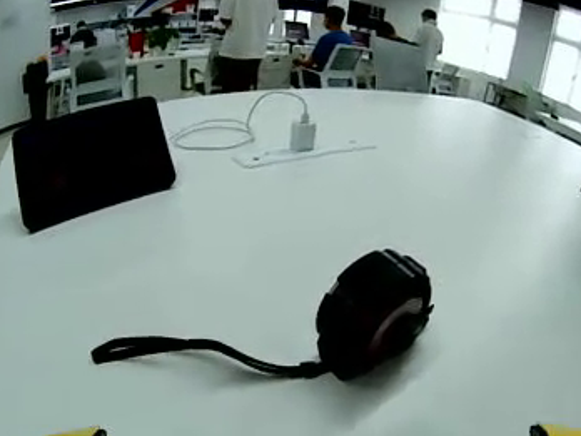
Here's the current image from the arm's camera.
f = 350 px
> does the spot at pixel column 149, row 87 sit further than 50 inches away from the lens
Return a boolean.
True
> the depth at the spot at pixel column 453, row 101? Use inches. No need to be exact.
63 inches.
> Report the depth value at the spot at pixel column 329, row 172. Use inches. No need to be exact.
23 inches.
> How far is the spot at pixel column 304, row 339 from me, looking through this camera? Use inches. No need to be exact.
11 inches.
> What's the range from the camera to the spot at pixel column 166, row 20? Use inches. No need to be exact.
216 inches.
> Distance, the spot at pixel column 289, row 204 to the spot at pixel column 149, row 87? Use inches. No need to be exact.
123 inches.
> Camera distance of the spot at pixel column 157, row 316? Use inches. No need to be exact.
11 inches.
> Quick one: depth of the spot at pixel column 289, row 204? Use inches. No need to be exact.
18 inches.
